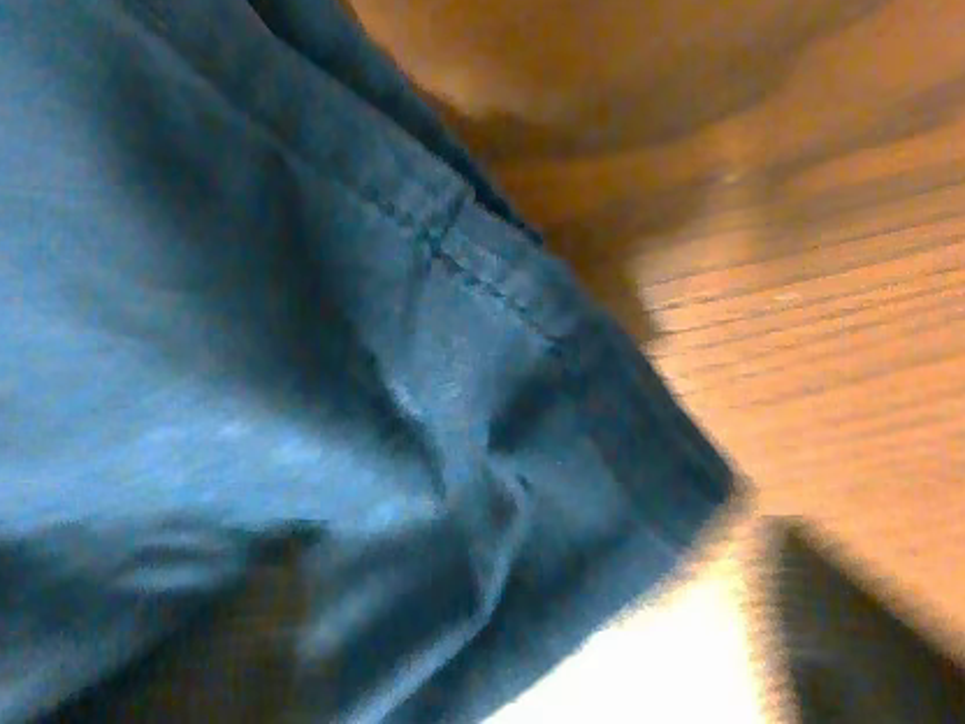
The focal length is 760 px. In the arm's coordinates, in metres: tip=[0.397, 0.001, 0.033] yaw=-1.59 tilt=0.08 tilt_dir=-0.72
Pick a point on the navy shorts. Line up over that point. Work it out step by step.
Navy shorts: pixel (200, 330)
Spot straight below the gripper: (525, 444)
Error right in the image ≈ -0.051 m
Error up in the image ≈ 0.019 m
Image right, in the arm's axes = (cos(yaw), sin(yaw)) = (cos(-1.59), sin(-1.59)) = (-0.019, -1.000)
Image up, in the arm's axes = (-sin(yaw), cos(yaw)) = (1.000, -0.019)
Move = error right * image right + error up * image up = -0.051 * (-0.019, -1.000) + 0.019 * (1.000, -0.019) = (0.020, 0.051) m
Goal = tip + move = (0.397, 0.001) + (0.020, 0.051) = (0.417, 0.052) m
Length of the move = sqrt(0.020^2 + 0.051^2) = 0.055 m
Lined up before moving (within 0.02 m)? 0.055 >= 0.02, so no
